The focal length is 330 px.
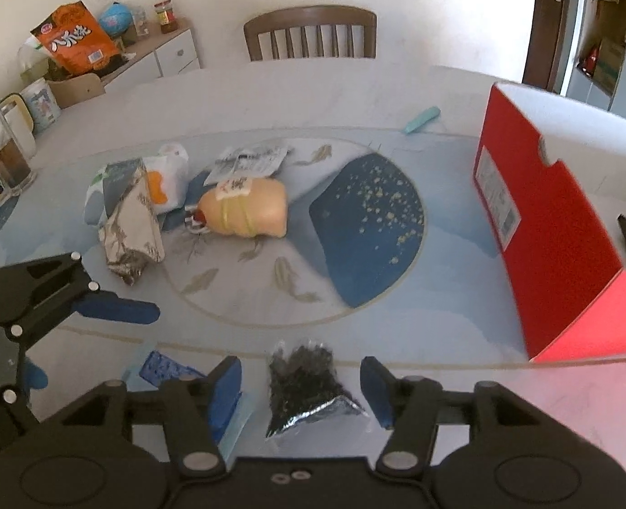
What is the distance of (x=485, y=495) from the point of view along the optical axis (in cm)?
3.8

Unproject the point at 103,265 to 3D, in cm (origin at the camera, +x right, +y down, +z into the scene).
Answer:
(-19.7, 0.6, 27.5)

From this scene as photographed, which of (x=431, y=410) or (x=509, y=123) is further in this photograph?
(x=509, y=123)

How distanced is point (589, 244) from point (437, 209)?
0.525 ft

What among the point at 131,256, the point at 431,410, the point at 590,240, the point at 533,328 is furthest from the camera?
the point at 131,256

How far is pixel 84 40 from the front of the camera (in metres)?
0.564

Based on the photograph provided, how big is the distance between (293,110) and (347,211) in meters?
0.213

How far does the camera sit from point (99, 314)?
17.6 cm

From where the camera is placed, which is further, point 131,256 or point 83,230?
point 83,230

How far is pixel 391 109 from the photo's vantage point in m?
0.413

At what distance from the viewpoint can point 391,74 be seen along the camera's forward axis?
50.1cm

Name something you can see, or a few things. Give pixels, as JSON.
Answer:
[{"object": "dark packet", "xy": [304, 383]}]

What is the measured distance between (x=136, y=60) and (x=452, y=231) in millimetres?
951

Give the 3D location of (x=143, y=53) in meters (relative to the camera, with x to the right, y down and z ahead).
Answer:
(-0.495, -0.617, 0.794)

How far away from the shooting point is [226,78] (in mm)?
541

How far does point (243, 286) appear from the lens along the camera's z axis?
9.77 inches

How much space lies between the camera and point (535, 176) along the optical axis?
191 mm

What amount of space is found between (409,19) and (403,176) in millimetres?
1013
